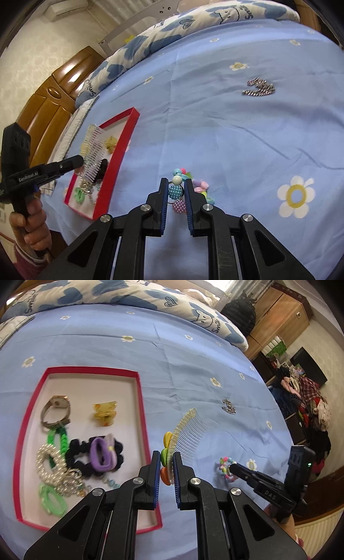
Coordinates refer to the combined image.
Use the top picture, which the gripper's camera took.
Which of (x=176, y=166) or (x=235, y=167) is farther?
(x=176, y=166)

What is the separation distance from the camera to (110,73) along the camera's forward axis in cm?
77.0

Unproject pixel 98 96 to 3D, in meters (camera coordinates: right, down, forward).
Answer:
(-0.567, -0.378, 0.807)

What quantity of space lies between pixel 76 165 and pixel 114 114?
0.327 m

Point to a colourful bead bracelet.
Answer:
(178, 191)

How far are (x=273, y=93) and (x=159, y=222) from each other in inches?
9.68

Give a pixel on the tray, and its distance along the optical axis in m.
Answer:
(122, 141), 0.271 m

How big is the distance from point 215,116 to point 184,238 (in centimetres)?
18.3

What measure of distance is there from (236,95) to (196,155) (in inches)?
5.32

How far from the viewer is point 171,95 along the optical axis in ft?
0.994

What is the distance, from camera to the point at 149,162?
0.220 metres

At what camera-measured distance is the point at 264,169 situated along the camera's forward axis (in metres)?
0.123

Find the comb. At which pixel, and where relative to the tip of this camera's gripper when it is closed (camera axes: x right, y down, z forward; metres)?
(92, 156), offset (-0.122, -0.023, 0.038)

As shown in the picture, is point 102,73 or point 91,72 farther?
point 91,72

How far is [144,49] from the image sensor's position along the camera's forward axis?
669 mm

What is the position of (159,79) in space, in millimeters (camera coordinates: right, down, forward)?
(-50, -228, 398)

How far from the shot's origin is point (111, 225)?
0.195ft

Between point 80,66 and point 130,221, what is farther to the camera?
point 80,66

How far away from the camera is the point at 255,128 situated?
0.156 meters

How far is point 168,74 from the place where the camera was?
1.255 ft
